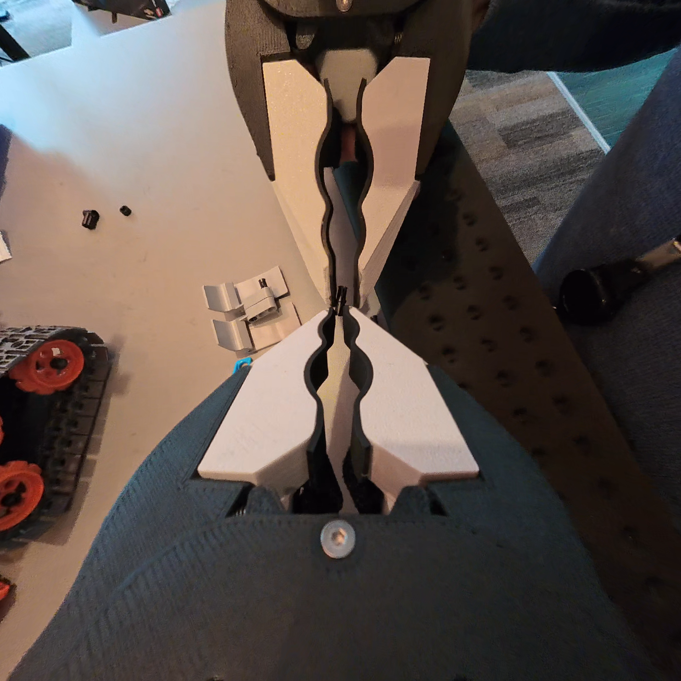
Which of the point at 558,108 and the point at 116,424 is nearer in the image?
the point at 116,424

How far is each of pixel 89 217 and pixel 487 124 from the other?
2.035 meters

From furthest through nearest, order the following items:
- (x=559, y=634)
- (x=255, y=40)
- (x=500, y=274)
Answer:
(x=500, y=274) > (x=255, y=40) > (x=559, y=634)

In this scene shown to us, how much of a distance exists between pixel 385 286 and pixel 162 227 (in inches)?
7.70

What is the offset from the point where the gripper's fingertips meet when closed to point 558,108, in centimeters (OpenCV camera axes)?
(121.3, -127.7, 144.1)

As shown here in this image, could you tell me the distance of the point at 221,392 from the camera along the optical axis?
0.084m

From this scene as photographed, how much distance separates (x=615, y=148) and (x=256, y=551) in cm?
24.4

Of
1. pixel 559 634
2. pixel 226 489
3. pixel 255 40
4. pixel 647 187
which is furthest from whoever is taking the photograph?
pixel 647 187

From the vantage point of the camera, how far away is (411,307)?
0.597 feet

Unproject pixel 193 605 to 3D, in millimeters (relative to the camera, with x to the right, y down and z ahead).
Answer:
(-22, 39, 42)

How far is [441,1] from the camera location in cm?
10.2

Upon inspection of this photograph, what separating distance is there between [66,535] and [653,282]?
35.2 cm

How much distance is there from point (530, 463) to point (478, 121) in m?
2.130

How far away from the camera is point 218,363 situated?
0.203 meters

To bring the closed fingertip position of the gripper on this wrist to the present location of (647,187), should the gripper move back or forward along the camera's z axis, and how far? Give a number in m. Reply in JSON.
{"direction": "back", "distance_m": 0.021}

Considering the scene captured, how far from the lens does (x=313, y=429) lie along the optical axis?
0.073 metres

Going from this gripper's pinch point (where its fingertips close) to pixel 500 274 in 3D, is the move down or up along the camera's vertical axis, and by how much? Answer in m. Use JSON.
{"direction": "up", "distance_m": 0.027}

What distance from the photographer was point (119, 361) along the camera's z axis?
20.9cm

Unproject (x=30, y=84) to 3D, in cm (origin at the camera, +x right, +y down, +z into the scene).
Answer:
(-33.3, -27.5, 30.7)

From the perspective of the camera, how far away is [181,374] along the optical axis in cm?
20.3

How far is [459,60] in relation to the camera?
107mm

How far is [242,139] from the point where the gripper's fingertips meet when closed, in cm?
21.7

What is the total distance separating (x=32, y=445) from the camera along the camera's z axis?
0.186 m

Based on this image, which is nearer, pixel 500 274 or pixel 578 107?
pixel 500 274

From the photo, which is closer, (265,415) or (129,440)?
(265,415)

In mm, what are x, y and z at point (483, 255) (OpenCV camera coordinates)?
(94, -56, 187)

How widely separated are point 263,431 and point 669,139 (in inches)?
7.83
